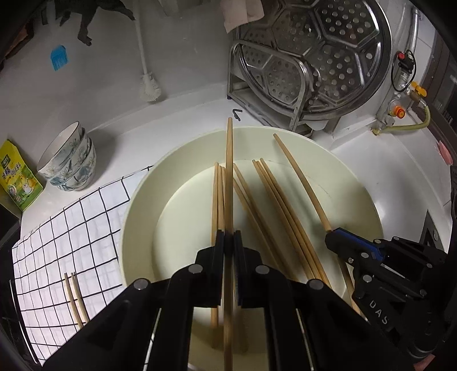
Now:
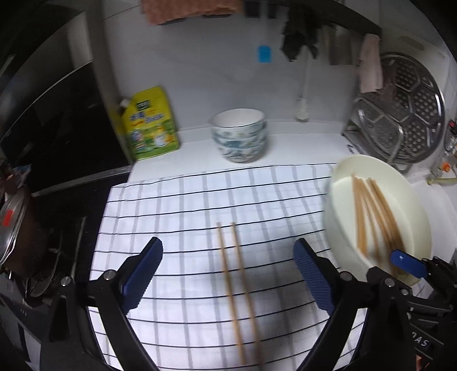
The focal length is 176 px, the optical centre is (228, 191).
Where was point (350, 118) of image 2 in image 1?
[232, 73]
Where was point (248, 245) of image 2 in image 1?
[87, 297]
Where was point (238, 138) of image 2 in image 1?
[53, 175]
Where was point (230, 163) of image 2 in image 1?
[74, 193]
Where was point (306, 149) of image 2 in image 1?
[161, 139]
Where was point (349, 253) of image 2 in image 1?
hidden
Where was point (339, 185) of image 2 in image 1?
[185, 192]
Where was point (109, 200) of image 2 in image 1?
[13, 262]
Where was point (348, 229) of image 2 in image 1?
hidden
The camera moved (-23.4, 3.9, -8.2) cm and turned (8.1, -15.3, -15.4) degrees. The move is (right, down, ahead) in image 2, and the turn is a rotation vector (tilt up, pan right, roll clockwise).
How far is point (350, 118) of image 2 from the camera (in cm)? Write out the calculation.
Same point in image 1: (232, 73)
Lens distortion: too large to triangulate
Depth by eye ≈ 44.6 cm
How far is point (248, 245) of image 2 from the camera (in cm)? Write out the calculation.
Same point in image 1: (87, 297)
Lens distortion: too large to triangulate
Depth by eye ≈ 27.6 cm
